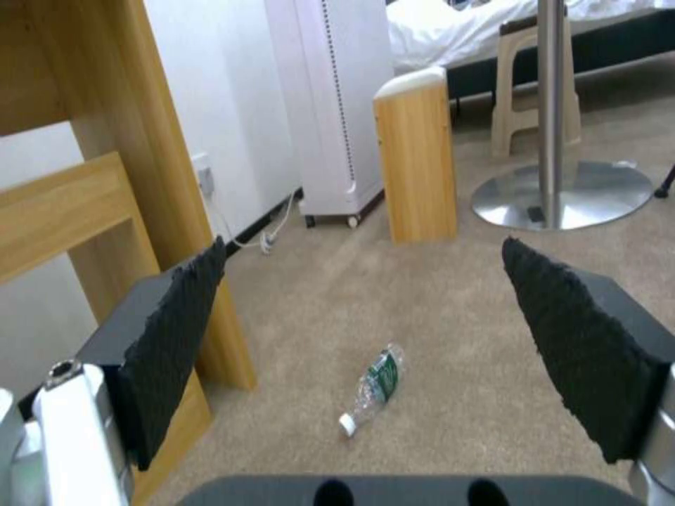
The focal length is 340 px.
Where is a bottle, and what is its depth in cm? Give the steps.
Position in the image: (373, 386)
Edge pixels: (359, 381), (387, 402)
Size in the image = √((387 − 359)² + (402 − 381)²) = 35 px
Actual size ≈ 6.7 cm
Distance = focal length × actual size / size in the image = 340 × 6.7 / 35 = 65.1 cm
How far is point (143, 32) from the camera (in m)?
0.62
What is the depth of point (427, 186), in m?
1.16
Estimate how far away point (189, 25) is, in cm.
144.5
